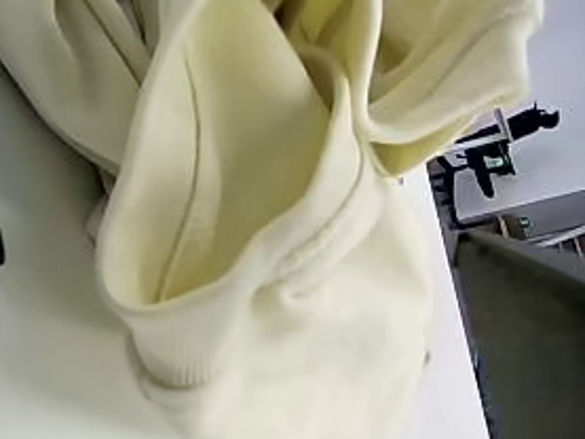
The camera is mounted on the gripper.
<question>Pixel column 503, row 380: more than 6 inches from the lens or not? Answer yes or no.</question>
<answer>no</answer>
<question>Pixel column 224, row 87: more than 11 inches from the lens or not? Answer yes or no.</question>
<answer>no</answer>
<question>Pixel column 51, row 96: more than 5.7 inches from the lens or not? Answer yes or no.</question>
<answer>no</answer>
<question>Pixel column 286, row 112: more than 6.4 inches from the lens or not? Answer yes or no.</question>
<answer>no</answer>
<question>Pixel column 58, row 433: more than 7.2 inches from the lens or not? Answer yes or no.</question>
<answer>no</answer>
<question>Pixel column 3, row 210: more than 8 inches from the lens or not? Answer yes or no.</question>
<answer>no</answer>
